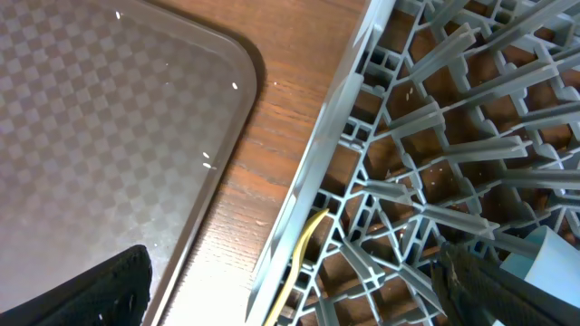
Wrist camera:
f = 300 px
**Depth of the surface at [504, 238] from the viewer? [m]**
About 0.207m.

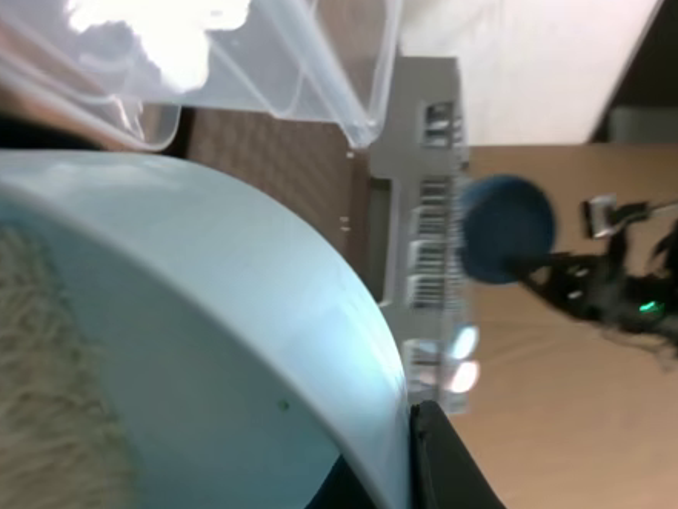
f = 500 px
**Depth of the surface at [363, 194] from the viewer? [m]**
About 0.571m.

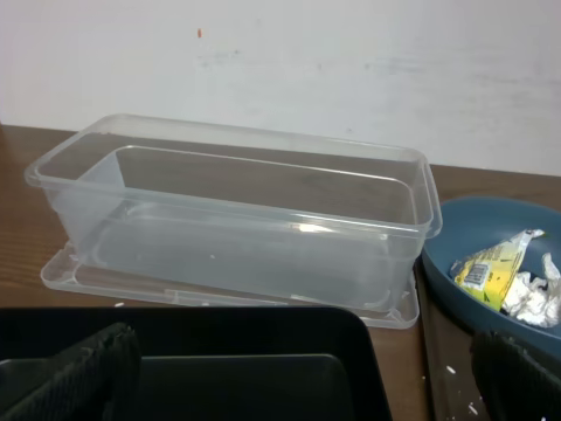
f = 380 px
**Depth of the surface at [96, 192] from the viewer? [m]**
About 0.294m.

